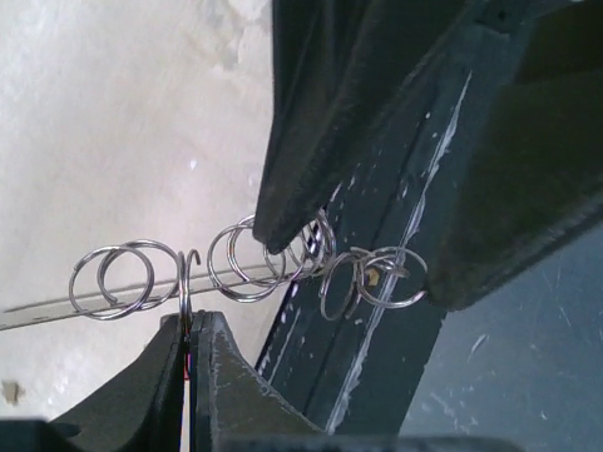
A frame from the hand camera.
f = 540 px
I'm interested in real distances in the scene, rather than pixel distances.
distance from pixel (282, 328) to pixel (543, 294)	8 inches.
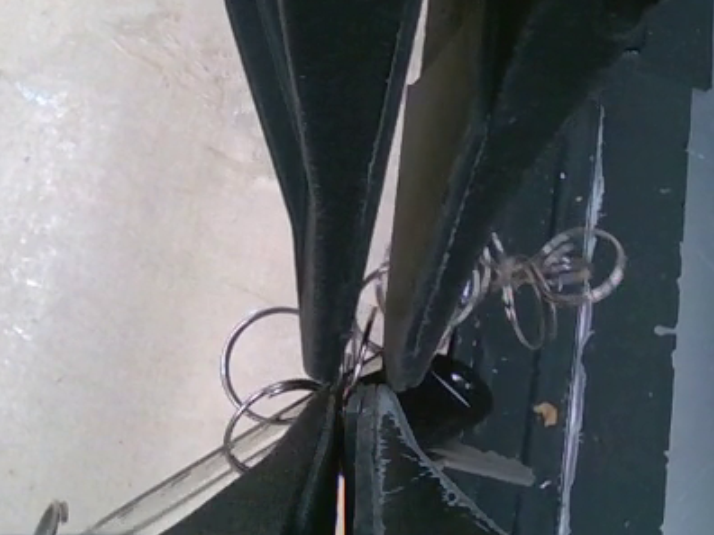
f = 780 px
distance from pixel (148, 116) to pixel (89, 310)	4 inches.
